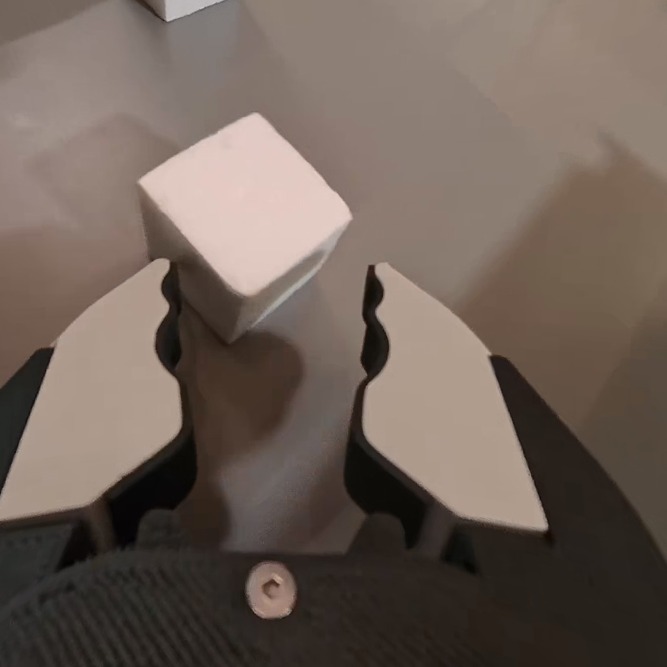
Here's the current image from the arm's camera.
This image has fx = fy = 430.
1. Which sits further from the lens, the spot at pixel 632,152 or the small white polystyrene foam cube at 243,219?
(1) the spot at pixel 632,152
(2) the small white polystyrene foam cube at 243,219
1
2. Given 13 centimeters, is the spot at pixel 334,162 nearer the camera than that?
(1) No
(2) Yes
1
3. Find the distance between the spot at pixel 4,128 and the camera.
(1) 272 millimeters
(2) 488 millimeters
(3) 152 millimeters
3
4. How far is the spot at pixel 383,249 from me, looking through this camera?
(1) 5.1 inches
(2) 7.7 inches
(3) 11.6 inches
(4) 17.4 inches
2
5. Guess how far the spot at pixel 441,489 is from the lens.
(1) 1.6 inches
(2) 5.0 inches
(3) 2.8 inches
3
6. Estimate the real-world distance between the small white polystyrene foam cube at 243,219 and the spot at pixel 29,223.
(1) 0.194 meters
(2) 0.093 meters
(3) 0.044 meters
2
